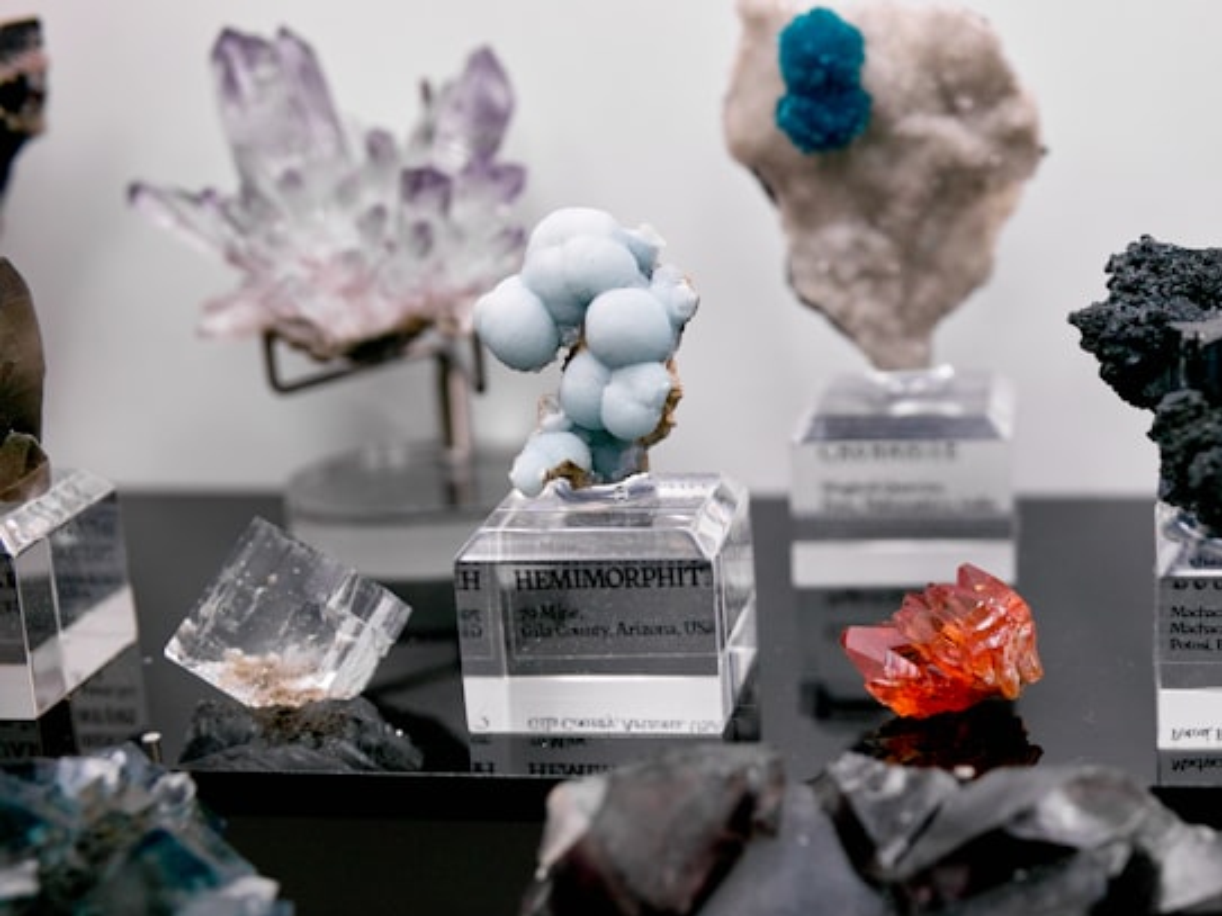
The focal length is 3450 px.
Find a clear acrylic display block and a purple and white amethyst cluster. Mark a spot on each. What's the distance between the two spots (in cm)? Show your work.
Clear acrylic display block: pixel (611, 611), depth ≈ 57.9 cm
Purple and white amethyst cluster: pixel (349, 205), depth ≈ 68.6 cm
Offset across the image ≈ 10.1 cm
Depth offset = 68.6 - 57.9 = 10.7 cm
Distance = √(offset across the image² + depth offset²) = √(10.1² + 10.7²) = 14.7 cm
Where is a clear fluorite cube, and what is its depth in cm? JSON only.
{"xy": [286, 624], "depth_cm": 60.4}
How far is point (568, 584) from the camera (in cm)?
57.8
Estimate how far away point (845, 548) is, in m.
0.67
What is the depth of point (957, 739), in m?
0.58
